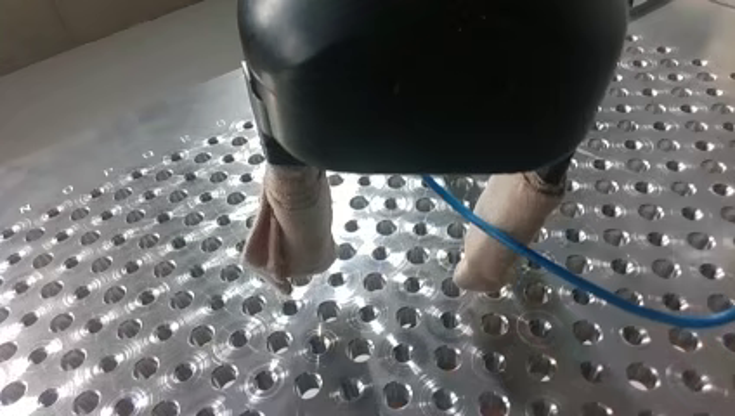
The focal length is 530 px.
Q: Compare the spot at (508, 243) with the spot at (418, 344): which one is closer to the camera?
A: Of the spot at (508, 243) and the spot at (418, 344), the camera is closer to the spot at (508, 243).
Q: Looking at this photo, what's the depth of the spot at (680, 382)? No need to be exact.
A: Measured from the camera, the spot at (680, 382) is 15 cm away.
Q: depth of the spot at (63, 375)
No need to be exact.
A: Seen from the camera, the spot at (63, 375) lies at a depth of 18 cm.
